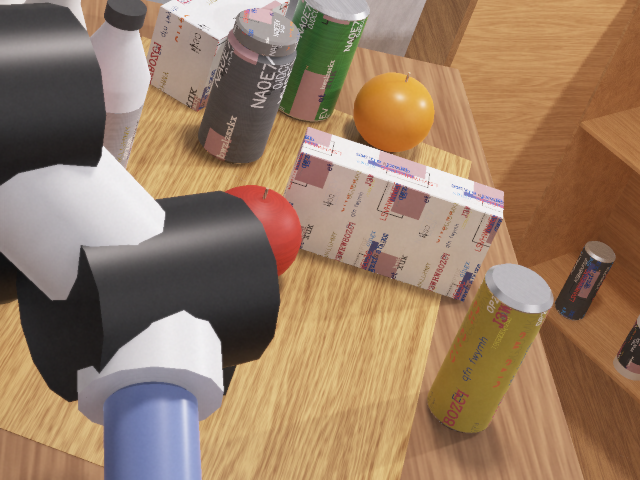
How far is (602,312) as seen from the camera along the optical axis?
8.028 feet

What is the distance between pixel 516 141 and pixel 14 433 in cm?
137.1

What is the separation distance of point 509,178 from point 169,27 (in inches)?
41.34

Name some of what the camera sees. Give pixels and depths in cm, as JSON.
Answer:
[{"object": "box", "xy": [195, 45], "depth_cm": 132.2}]

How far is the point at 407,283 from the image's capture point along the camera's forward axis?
1.246m

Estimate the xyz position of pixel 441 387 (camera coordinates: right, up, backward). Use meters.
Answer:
(0.092, -0.112, -1.108)

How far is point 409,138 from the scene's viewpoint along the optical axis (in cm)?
136.6

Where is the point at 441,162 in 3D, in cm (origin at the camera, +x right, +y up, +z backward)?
(11.8, 7.5, -141.5)

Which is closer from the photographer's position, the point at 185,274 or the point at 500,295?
the point at 185,274

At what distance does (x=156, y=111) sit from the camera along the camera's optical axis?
133.5 cm

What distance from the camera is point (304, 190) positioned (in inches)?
47.38

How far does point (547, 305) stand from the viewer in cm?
105.2

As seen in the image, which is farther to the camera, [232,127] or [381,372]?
[232,127]

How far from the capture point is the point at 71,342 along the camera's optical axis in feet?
2.661

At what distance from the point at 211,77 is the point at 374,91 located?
15.2 cm

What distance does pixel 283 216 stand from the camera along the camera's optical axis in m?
1.146

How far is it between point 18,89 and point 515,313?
0.438 meters

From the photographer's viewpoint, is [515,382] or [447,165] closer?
[515,382]
